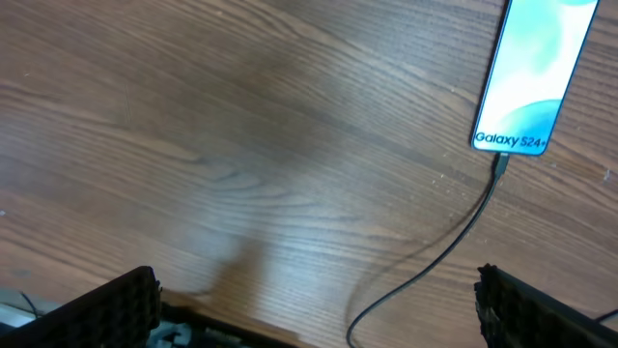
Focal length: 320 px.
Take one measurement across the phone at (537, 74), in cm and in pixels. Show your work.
True size ≈ 7.6 cm
Edge pixels: (492, 62), (569, 83)
Apparent size = sqrt((569 - 492)^2 + (83 - 62)^2) = 80 px
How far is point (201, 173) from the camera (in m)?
0.34
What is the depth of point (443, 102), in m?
0.31
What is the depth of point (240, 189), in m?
0.34
